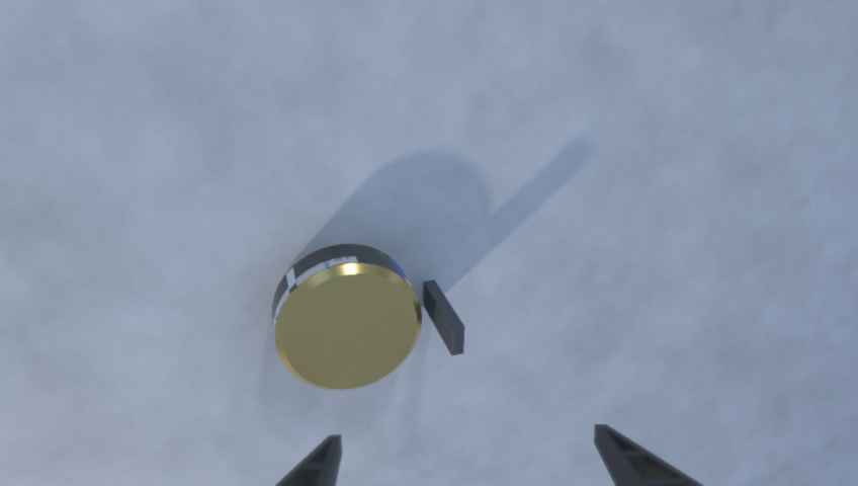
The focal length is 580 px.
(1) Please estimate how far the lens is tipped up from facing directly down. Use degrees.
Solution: 30°.
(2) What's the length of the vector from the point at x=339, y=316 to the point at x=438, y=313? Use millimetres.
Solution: 60 millimeters.
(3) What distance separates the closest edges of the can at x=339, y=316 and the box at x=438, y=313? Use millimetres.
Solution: 10 millimeters.
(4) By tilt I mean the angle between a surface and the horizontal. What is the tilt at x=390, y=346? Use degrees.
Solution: 0°.
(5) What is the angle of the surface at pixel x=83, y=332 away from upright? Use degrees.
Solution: 90°.
